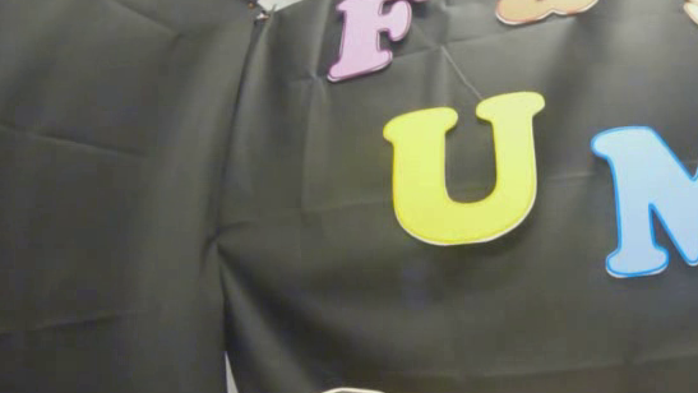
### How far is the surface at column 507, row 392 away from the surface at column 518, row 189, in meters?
0.466 m.

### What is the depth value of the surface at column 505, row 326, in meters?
0.706 m.

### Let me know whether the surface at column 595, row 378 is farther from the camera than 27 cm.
Yes.

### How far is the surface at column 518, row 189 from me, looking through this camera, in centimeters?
73.8 cm.

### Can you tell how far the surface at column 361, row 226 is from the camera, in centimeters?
91.2 cm.

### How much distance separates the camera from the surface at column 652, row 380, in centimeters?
51.6 cm.

